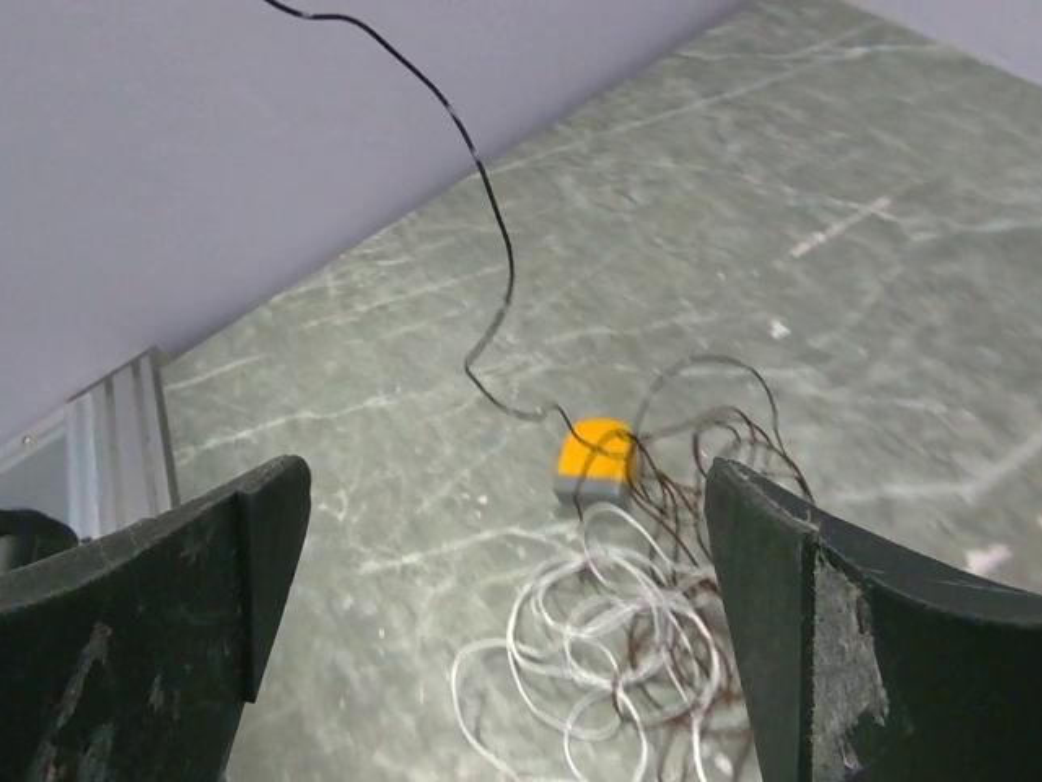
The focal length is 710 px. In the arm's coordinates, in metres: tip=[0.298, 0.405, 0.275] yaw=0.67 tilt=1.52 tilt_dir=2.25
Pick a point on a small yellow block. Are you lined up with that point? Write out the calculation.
Small yellow block: pixel (593, 468)
Where the gripper would land, going straight down: (676, 731)
Offset right in the image ≈ -0.029 m
Offset up in the image ≈ 0.140 m
Image right, in the arm's axes = (cos(yaw), sin(yaw)) = (cos(0.67), sin(0.67)) = (0.784, 0.621)
Image up, in the arm's axes = (-sin(yaw), cos(yaw)) = (-0.621, 0.784)
Move = offset right × image right + offset up × image up = -0.029 × (0.784, 0.621) + 0.140 × (-0.621, 0.784) = (-0.110, 0.092) m
New position = tip + move = (0.298, 0.405) + (-0.110, 0.092) = (0.188, 0.497) m
Distance to move = √((-0.110)² + 0.092²) = 0.143 m
Lined up (within 0.02 m)? 0.143 ≥ 0.02, so no
